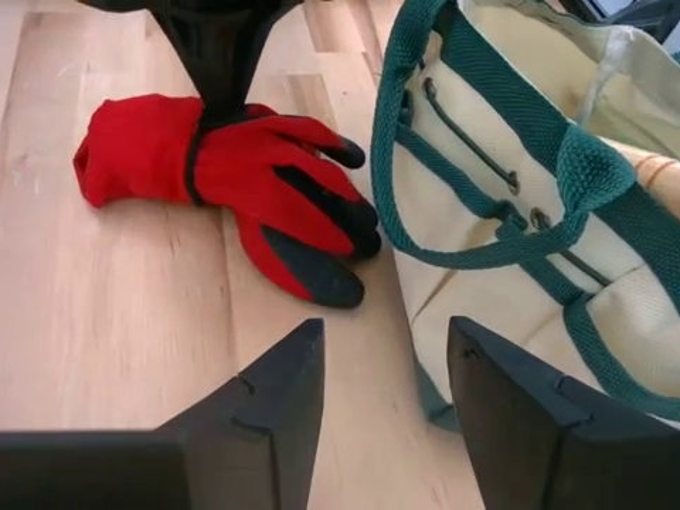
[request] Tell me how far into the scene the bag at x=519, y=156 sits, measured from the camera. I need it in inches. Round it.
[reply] Maybe 7 in.
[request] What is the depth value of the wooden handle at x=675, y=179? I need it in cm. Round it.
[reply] It's 14 cm away.
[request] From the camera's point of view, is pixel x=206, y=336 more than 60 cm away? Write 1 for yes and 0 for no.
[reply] 0
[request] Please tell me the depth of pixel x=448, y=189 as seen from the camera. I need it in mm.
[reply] 198 mm.
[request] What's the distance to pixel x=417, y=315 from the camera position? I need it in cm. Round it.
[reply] Roughly 23 cm from the viewpoint.
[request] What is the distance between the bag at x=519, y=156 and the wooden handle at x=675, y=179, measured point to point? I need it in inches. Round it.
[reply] Roughly 2 in.
